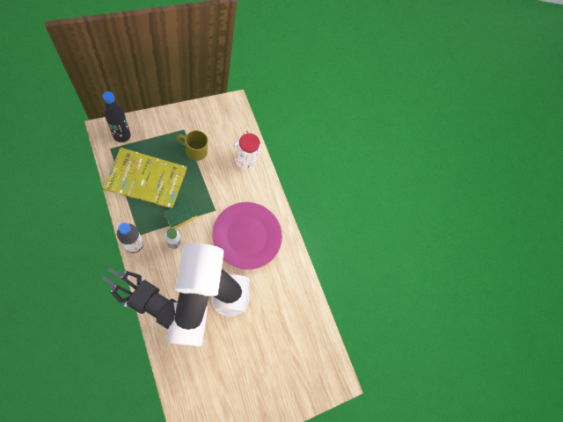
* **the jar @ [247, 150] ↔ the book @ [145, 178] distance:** 0.36 m
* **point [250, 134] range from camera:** 1.33 m
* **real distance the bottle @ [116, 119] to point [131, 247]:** 0.41 m
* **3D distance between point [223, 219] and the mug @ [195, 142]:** 0.31 m
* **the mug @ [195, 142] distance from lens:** 1.43 m
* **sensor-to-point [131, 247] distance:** 1.20 m
